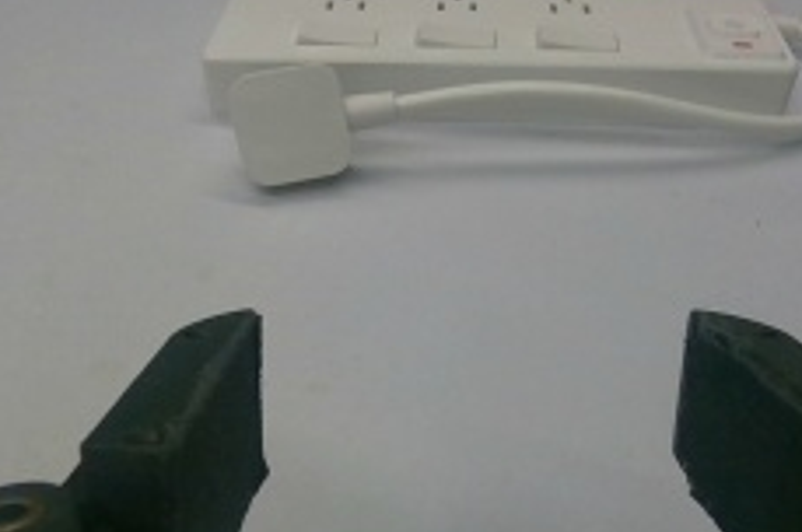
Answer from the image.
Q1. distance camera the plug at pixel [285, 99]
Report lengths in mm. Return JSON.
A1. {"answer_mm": 244}

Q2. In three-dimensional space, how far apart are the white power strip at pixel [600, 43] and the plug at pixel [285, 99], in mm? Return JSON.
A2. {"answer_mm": 118}

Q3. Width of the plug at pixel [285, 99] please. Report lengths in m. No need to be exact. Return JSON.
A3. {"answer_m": 0.04}

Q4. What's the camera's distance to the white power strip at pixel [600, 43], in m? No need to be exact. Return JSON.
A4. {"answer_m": 0.28}

